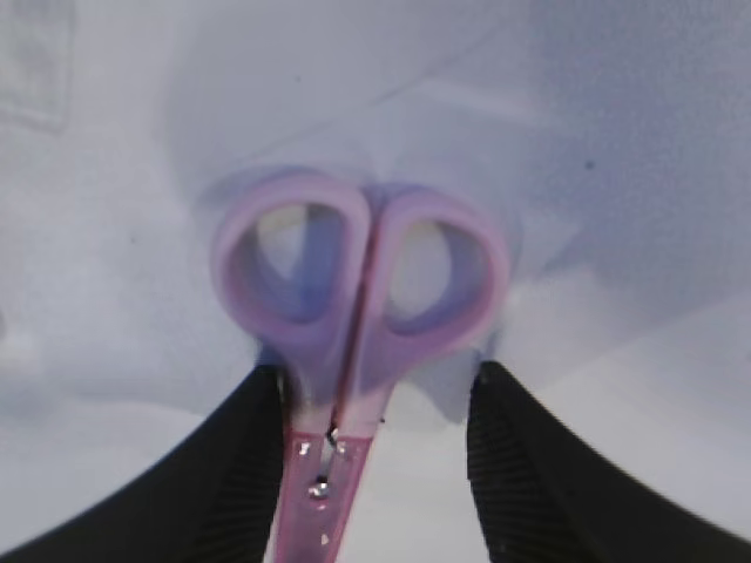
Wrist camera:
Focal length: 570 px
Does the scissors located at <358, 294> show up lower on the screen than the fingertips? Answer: no
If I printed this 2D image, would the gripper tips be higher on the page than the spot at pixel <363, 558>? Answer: yes
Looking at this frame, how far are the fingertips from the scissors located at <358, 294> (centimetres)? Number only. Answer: 2.5
